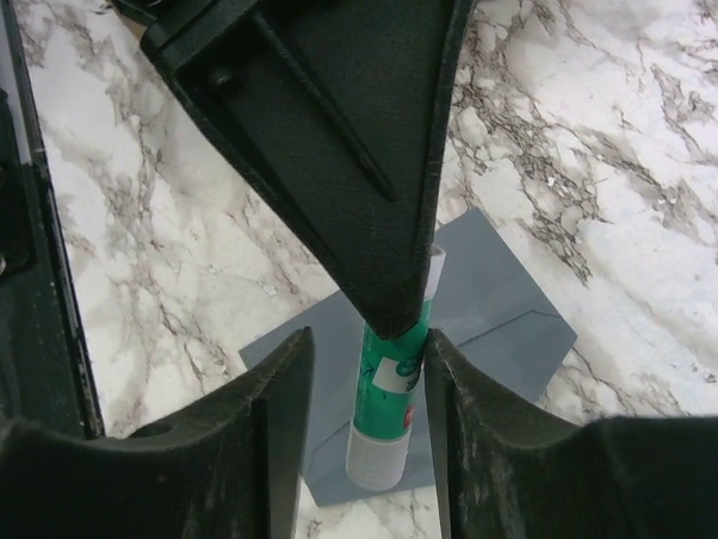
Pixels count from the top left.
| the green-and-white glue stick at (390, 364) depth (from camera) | 0.13 metres |
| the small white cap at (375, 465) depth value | 0.14 metres |
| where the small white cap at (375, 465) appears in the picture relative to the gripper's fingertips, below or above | below |
